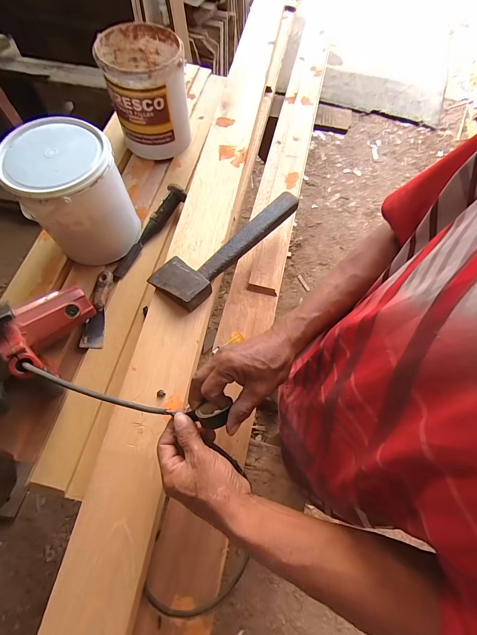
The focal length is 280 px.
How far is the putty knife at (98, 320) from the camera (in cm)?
56.2
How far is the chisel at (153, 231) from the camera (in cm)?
62.1
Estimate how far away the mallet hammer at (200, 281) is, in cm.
55.5
